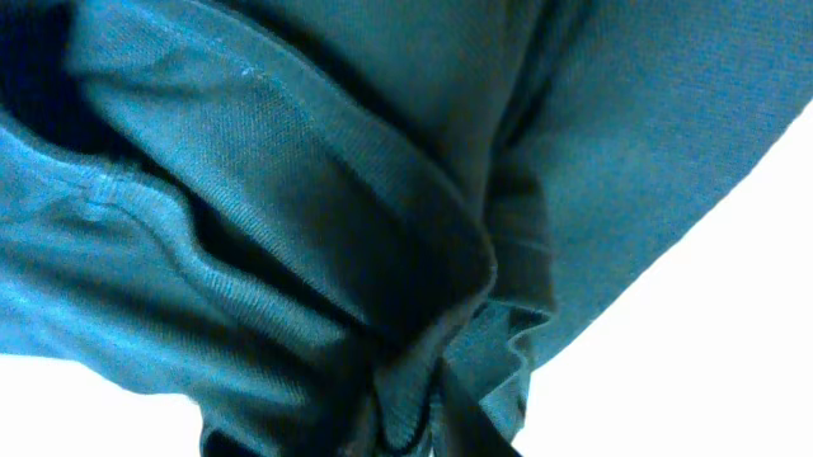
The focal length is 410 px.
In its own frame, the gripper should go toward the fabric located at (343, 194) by 0.014 metres to the left and 0.037 metres up.
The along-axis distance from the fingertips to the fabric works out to 0.020 metres.
